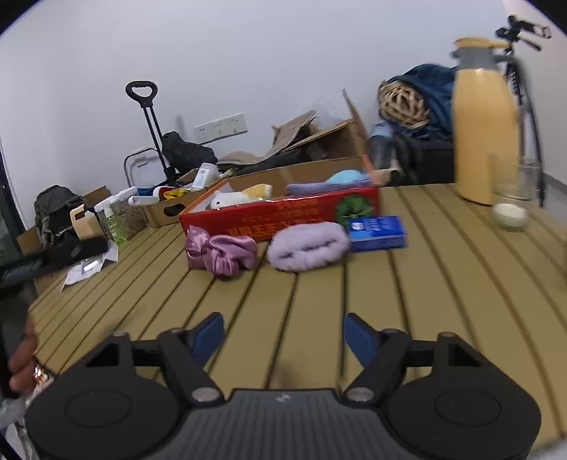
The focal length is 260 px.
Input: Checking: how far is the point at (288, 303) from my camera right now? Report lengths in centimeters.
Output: About 28.3 centimeters from the camera.
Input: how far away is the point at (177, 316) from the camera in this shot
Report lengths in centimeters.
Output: 30.0 centimeters or so.
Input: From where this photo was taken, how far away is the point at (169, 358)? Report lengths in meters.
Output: The depth is 0.071 meters.
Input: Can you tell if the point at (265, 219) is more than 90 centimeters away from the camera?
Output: no
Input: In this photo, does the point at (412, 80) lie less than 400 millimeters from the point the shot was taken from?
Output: no
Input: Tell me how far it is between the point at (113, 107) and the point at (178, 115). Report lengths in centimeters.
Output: Around 45.7 centimeters.
